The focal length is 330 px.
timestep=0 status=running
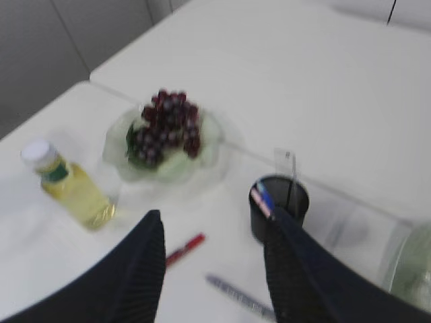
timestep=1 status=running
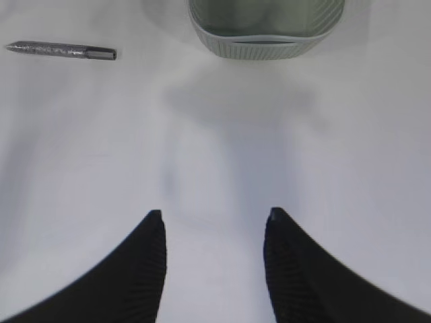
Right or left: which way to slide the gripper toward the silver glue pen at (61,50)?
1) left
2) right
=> 1
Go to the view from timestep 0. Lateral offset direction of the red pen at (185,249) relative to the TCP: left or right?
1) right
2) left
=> 2
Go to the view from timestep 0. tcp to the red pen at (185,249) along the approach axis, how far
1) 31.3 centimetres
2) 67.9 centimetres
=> 1
